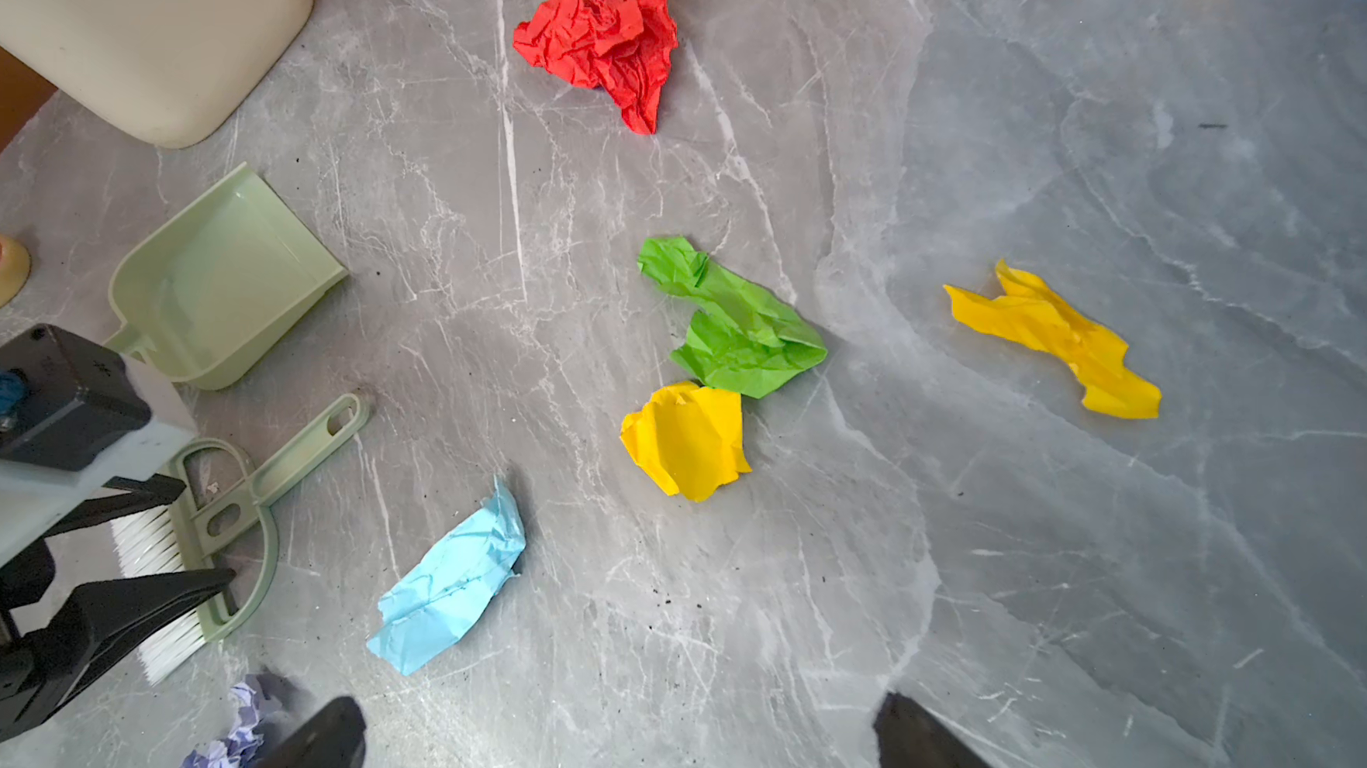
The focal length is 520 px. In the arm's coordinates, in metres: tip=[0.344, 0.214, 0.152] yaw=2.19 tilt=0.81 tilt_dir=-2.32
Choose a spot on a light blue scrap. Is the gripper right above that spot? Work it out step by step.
Light blue scrap: at (437, 600)
Going straight down, the gripper lands at: (680, 656)
Gap right in the picture ≈ -0.109 m
Gap up in the picture ≈ 0.023 m
Picture right, in the arm's axes = (cos(yaw), sin(yaw)) = (cos(2.19), sin(2.19)) = (-0.580, 0.814)
Picture up, in the arm's axes = (-sin(yaw), cos(yaw)) = (-0.814, -0.580)
Move = gap right × picture right + gap up × picture up = -0.109 × (-0.580, 0.814) + 0.023 × (-0.814, -0.580) = (0.044, -0.102) m
New position = tip + move = (0.344, 0.214) + (0.044, -0.102) = (0.388, 0.112) m
Distance to move = √(0.044² + (-0.102)²) = 0.111 m
Lined up (within 0.02 m)? 0.111 ≥ 0.02, so no
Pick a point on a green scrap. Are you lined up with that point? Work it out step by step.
Green scrap: at (753, 345)
Going straight down, the gripper lands at: (680, 656)
Gap right in the picture ≈ 0.041 m
Gap up in the picture ≈ 0.128 m
Picture right, in the arm's axes = (cos(yaw), sin(yaw)) = (cos(2.19), sin(2.19)) = (-0.580, 0.814)
Picture up, in the arm's axes = (-sin(yaw), cos(yaw)) = (-0.814, -0.580)
Move = gap right × picture right + gap up × picture up = 0.041 × (-0.580, 0.814) + 0.128 × (-0.814, -0.580) = (-0.128, -0.041) m
New position = tip + move = (0.344, 0.214) + (-0.128, -0.041) = (0.216, 0.173) m
Distance to move = √((-0.128)² + (-0.041)²) = 0.134 m
Lined up (within 0.02 m)? 0.134 ≥ 0.02, so no
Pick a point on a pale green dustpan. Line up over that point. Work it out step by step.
Pale green dustpan: at (226, 277)
Going straight down, the gripper lands at: (680, 656)
Gap right in the picture ≈ -0.285 m
Gap up in the picture ≈ 0.213 m
Picture right, in the arm's axes = (cos(yaw), sin(yaw)) = (cos(2.19), sin(2.19)) = (-0.580, 0.814)
Picture up, in the arm's axes = (-sin(yaw), cos(yaw)) = (-0.814, -0.580)
Move = gap right × picture right + gap up × picture up = -0.285 × (-0.580, 0.814) + 0.213 × (-0.814, -0.580) = (-0.008, -0.356) m
New position = tip + move = (0.344, 0.214) + (-0.008, -0.356) = (0.336, -0.142) m
Distance to move = √((-0.008)² + (-0.356)²) = 0.356 m
Lined up already (within 0.02 m)? 0.356 ≥ 0.02, so no
